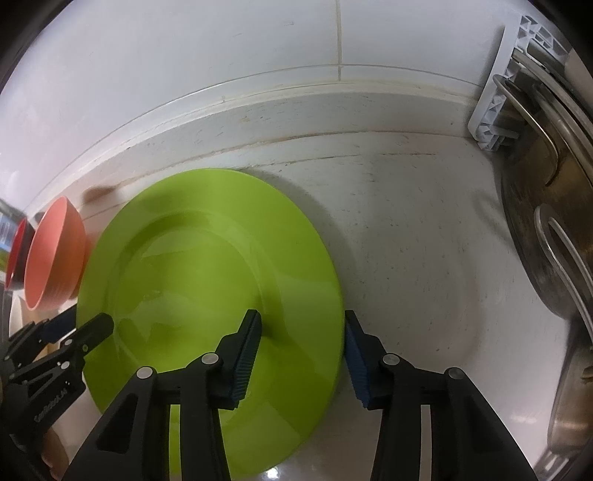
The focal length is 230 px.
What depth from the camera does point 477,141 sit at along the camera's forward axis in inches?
6.38

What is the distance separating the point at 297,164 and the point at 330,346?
13.4 centimetres

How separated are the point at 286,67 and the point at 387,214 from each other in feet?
0.431

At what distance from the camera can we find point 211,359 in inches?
2.91

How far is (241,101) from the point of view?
0.467 ft

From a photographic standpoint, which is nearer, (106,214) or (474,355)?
(474,355)

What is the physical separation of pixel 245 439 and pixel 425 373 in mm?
94

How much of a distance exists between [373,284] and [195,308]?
0.114m

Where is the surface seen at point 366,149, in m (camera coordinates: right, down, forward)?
(0.055, -0.086, 0.168)

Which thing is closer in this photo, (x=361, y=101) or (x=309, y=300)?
(x=309, y=300)

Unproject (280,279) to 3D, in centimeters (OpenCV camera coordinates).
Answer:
(-1.1, 1.3, 12.0)

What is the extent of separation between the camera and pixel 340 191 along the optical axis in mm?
156

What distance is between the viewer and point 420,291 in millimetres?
124

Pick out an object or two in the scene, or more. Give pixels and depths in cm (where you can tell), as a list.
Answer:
- white rack (497, 96)
- green plate (193, 266): 14.4 cm

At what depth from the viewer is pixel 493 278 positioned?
0.390 ft

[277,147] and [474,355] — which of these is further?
[277,147]

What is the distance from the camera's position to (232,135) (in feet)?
0.546

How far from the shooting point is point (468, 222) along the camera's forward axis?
13.7 centimetres
